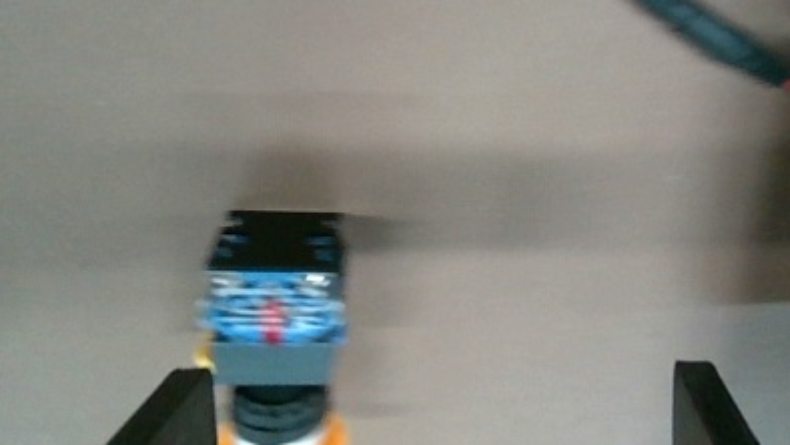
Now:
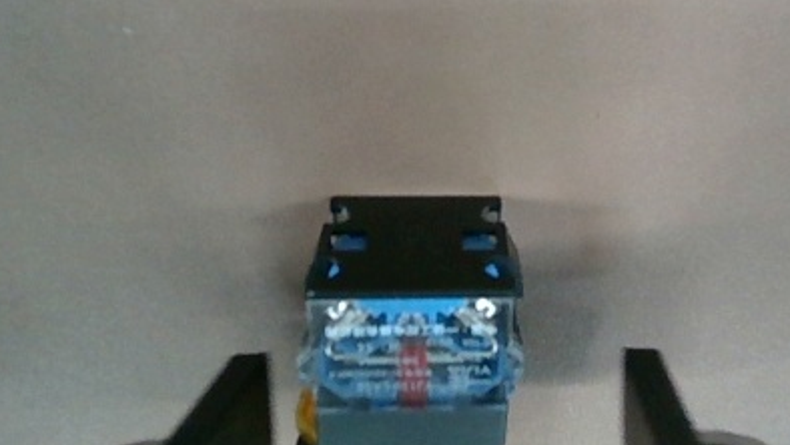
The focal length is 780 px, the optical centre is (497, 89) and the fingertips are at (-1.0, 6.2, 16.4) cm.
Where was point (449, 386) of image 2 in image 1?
[295, 330]
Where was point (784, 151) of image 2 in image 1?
[522, 188]
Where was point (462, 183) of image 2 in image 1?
[311, 203]
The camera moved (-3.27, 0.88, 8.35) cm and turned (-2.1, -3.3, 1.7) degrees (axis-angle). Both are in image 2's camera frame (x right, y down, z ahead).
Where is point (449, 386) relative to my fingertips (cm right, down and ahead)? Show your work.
Same point in image 1: (295, 330)
Lens distortion: small
Without the rotation = (295, 330) rotated by (2.1, 3.3, -1.7) degrees = (351, 301)
Parallax in x = 351 − 449 = -98 px
Pixels from centre = 351 − 497 = -146 px
Depth = (focal length × move right − pixels from centre × move ahead) ÷ parallax = (780 × (-3.27) − (-146) × 8.35) ÷ (-98) = (-2550.6 − (-1219.1)) ÷ (-98) = -1331.5 ÷ (-98) = 13.6 cm
Right of the camera = (x − centre x) × depth ÷ focal length = (449 − 497) × 13.6 ÷ 780 = -0.8 cm
Down from the camera = (y − centre y) × depth ÷ focal length = (386 − 89) × 13.6 ÷ 780 = 5.2 cm
Offset = (right, down, depth) − fingertips = (-0.8, 5.2, 13.6) − (-1.0, 6.2, 16.4) = (0.2, -1.0, -2.8) cm
Between the fingers? maybe
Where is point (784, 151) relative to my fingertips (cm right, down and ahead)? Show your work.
Same point in image 1: (522, 188)
Lens distortion: small
Without the rotation = (522, 188) rotated by (2.1, 3.3, -1.7) degrees = (569, 158)
Parallax in x = 569 − 784 = -215 px
Pixels from centre = 569 − 497 = 72 px
Depth = (focal length × move right − pixels from centre × move ahead) ÷ parallax = (780 × (-3.27) − 72 × 8.35) ÷ (-215) = (-2550.6 − 601.2) ÷ (-215) = -3151.8 ÷ (-215) = 14.7 cm
Right of the camera = (x − centre x) × depth ÷ focal length = (784 − 497) × 14.7 ÷ 780 = 5.4 cm
Down from the camera = (y − centre y) × depth ÷ focal length = (151 − 89) × 14.7 ÷ 780 = 1.2 cm
Offset = (right, down, depth) − fingertips = (5.4, 1.2, 14.7) − (-1.0, 6.2, 16.4) = (6.4, -5.0, -1.7) cm
Between the fingers? no
